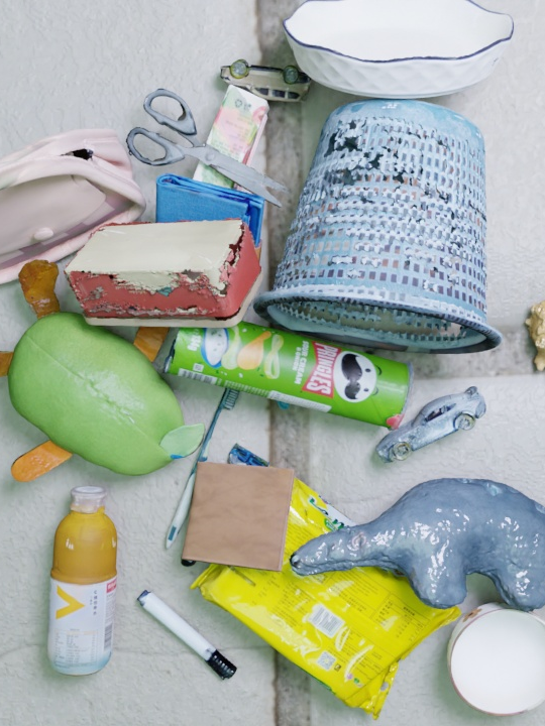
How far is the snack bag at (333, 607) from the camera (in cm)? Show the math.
Edge pixels: (210, 564), (384, 705)
Physical size parallel to the image plane ~ 22.8 cm
Size in the image = sqrt((384 - 210)**2 + (705 - 564)**2) = 224 px
Focal length ~ 930 px
Depth = focal length * physical size / size in the image = 930 * 22.8 / 224 = 94.7 cm
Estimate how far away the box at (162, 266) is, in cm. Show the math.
Edge pixels: (64, 271), (260, 271)
Physical size parallel to the image plane ~ 18.0 cm
Size in the image = 260 - 64 = 196 px
Depth = focal length * physical size / size in the image = 930 * 18.0 / 196 = 85.4 cm
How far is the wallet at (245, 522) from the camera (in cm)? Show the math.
Edge pixels: (245, 465), (231, 565)
Physical size parallel to the image plane ~ 10.0 cm
Size in the image = sqrt((245 - 231)**2 + (565 - 465)**2) = 101 px
Depth = focal length * physical size / size in the image = 930 * 10.0 / 101 = 92.1 cm
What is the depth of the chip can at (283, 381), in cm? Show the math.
Edge pixels: (166, 337), (407, 398)
Physical size parallel to the image plane ~ 24.2 cm
Size in the image = sqrt((407 - 166)**2 + (398 - 337)**2) = 249 px
Depth = focal length * physical size / size in the image = 930 * 24.2 / 249 = 90.4 cm
